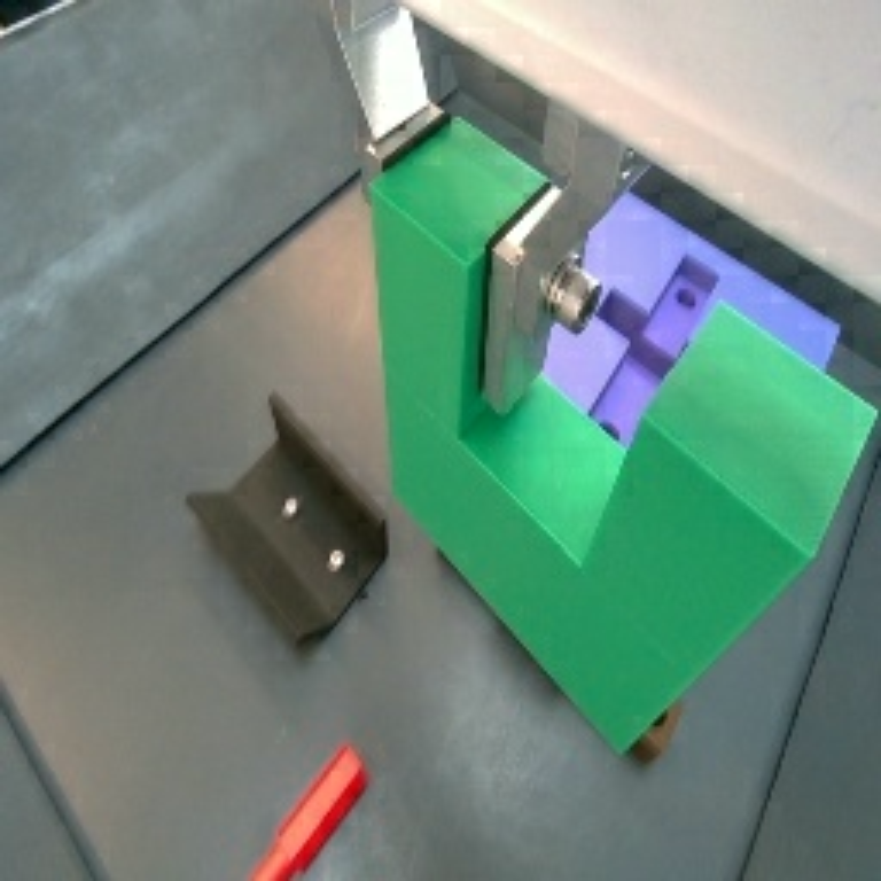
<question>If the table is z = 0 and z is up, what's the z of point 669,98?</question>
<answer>34.3 cm</answer>
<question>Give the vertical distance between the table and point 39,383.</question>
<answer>2.4 cm</answer>
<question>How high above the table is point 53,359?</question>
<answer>2.8 cm</answer>
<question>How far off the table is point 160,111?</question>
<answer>9.4 cm</answer>
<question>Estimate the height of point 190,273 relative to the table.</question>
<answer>1.9 cm</answer>
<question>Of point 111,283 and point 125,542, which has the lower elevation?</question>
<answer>point 125,542</answer>
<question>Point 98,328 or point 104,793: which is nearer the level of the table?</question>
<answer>point 104,793</answer>
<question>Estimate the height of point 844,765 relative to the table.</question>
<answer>1.6 cm</answer>
